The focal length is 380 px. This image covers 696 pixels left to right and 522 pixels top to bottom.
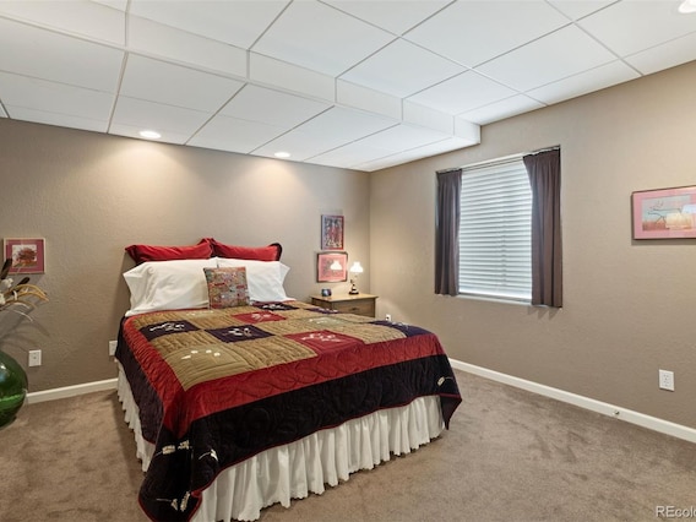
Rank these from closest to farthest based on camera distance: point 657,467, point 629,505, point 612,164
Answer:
point 629,505 → point 657,467 → point 612,164

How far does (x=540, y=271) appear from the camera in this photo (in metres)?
3.25

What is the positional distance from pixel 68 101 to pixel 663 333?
4390 millimetres

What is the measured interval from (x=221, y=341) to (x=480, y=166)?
2.98 metres

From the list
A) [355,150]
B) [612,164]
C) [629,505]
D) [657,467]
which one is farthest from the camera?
[355,150]

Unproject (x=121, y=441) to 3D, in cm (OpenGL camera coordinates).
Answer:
(-144, -115, -240)

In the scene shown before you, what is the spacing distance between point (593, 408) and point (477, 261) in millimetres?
1590

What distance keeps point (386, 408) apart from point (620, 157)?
2.45 metres

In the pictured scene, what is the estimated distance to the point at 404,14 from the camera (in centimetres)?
200

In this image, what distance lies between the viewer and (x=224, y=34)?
2206mm

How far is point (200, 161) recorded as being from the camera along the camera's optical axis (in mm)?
3803

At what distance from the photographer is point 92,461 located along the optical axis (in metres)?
2.17

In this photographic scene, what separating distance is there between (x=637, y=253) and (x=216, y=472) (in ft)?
9.79

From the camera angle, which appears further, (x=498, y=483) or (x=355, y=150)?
(x=355, y=150)

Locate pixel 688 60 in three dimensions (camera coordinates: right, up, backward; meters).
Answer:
(2.17, 1.28, -2.46)

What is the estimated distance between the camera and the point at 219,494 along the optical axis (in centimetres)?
167

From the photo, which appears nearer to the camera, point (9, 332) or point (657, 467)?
point (657, 467)

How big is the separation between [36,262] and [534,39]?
393 cm

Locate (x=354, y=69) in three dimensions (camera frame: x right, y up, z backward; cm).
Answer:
(5, 132, -262)

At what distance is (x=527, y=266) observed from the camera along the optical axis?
3.47 m

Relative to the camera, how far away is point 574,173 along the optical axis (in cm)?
305

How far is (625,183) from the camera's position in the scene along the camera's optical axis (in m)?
2.77

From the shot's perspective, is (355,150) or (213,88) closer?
(213,88)
